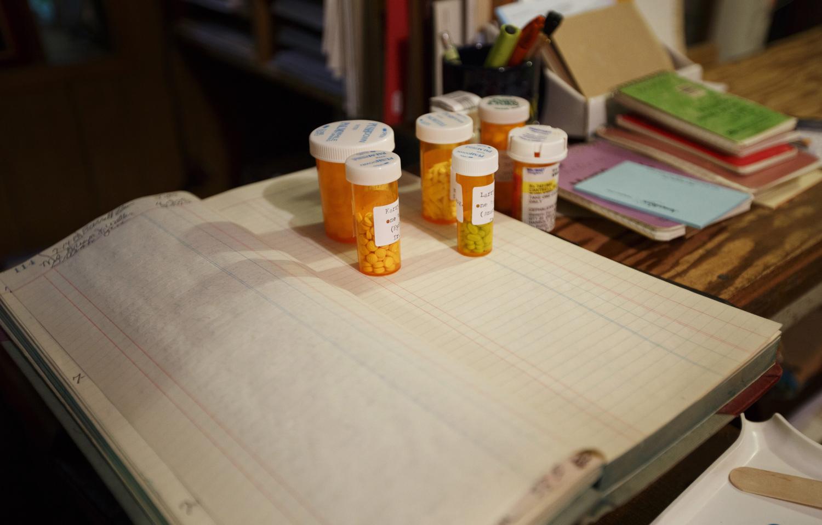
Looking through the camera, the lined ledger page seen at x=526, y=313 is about 0.49 metres away.
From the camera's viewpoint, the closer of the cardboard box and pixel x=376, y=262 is pixel x=376, y=262.
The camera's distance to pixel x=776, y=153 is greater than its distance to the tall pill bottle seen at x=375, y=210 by 0.15 metres.
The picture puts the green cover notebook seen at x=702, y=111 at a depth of 0.66 metres.
